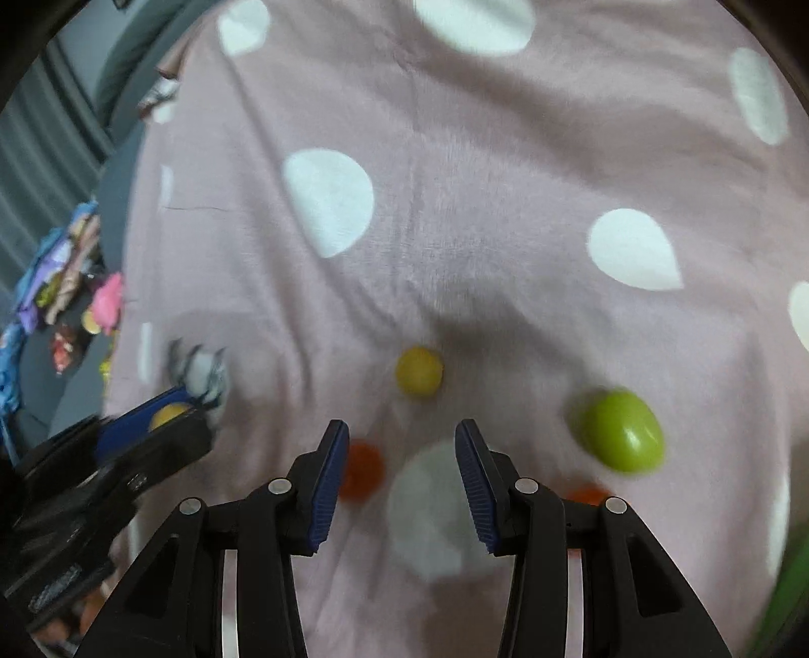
1. What's the actual width across the yellow fruit?
Approximately 2.6cm
